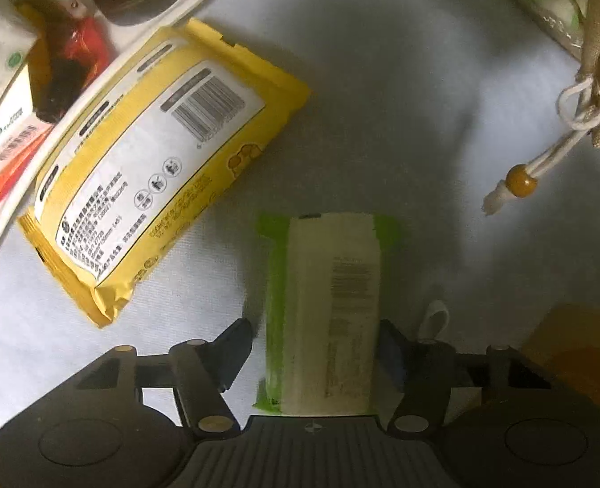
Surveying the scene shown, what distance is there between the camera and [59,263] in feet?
0.436

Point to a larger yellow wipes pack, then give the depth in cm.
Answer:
[154, 161], 12.2 cm

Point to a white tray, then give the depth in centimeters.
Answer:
(92, 82), 15.2 centimeters

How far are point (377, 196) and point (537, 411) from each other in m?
0.123

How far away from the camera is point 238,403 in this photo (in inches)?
6.31

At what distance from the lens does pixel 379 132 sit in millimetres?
158

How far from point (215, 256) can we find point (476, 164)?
5.75 inches

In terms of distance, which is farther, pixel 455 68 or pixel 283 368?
pixel 455 68

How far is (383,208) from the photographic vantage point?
0.158m

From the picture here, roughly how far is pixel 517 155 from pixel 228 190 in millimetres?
163

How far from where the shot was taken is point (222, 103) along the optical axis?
0.414ft

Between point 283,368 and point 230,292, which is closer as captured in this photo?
point 283,368

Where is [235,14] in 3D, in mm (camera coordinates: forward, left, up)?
(160, 40, 138)

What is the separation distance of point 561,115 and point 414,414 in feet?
0.701

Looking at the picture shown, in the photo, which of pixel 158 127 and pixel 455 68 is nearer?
pixel 158 127

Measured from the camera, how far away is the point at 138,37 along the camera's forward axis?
0.158 metres

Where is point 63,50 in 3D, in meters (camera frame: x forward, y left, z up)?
(0.143, 0.153, 0.124)

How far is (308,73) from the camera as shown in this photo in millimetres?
159

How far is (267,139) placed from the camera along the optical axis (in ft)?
0.446
